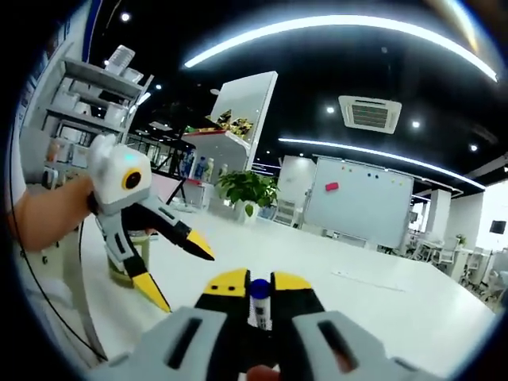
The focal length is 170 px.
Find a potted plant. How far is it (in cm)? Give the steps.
Pixel: (251, 190)
Opposite edges: (232, 202), (269, 177)
Size in pixels = √((269 − 232)² + (202 − 177)²) = 45 px
True size ≈ 26.0 cm
Distance = focal length × true size / size in pixels = 170 × 26.0 / 45 = 98.2 cm
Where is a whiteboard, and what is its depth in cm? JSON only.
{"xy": [367, 209], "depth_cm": 114.0}
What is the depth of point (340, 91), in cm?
234.6
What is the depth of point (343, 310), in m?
0.257
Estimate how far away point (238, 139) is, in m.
1.163
